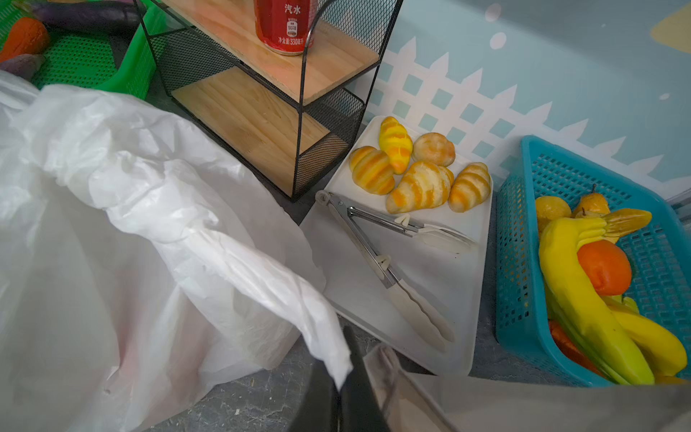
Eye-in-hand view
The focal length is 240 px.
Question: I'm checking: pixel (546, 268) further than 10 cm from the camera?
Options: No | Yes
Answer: Yes

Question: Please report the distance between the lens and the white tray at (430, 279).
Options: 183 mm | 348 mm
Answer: 348 mm

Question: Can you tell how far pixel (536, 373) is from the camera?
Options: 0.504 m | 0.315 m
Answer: 0.315 m

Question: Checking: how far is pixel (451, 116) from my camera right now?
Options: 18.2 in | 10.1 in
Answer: 18.2 in

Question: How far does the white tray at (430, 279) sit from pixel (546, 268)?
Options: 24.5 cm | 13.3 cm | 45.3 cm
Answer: 13.3 cm

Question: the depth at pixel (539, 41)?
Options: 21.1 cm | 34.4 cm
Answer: 34.4 cm

